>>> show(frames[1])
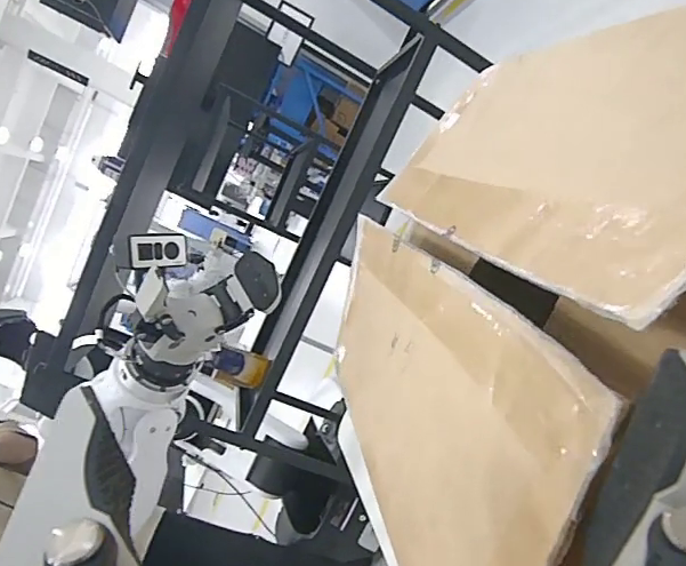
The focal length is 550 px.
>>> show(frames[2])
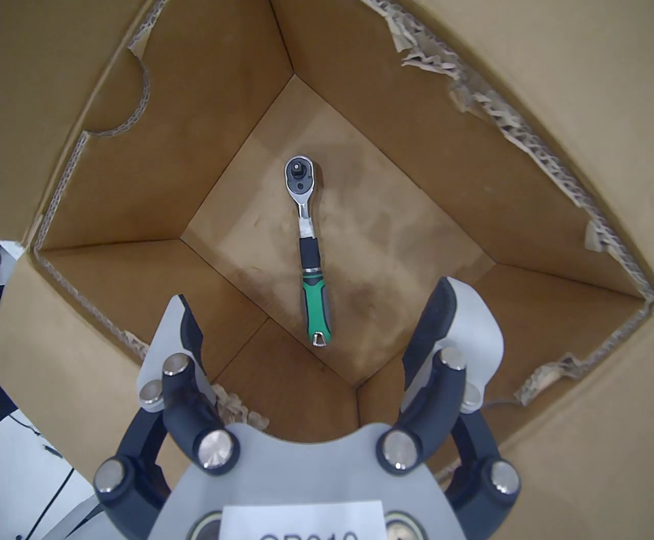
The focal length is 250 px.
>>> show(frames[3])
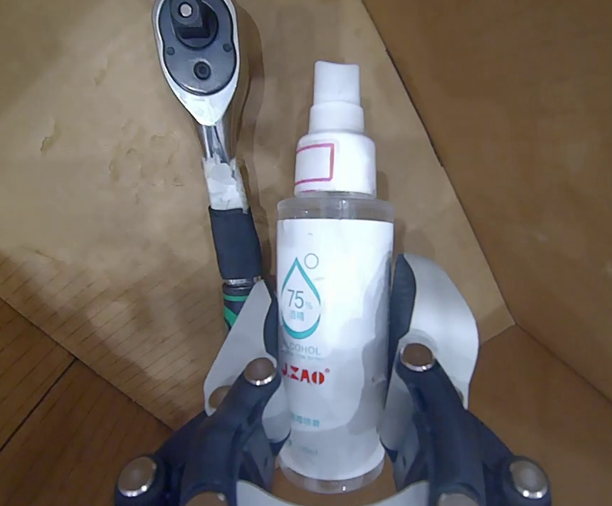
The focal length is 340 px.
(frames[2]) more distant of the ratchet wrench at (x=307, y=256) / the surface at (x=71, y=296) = The ratchet wrench at (x=307, y=256)
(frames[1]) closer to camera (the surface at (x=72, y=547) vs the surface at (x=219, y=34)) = The surface at (x=72, y=547)
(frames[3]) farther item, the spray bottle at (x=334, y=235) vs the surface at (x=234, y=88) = The surface at (x=234, y=88)
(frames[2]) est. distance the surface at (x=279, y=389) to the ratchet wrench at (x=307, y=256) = 13 cm
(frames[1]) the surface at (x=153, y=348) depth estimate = 52 cm
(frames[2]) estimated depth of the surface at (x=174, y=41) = 14 cm
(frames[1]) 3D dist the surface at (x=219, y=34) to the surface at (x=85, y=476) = 111 cm
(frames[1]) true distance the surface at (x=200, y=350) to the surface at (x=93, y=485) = 45 cm
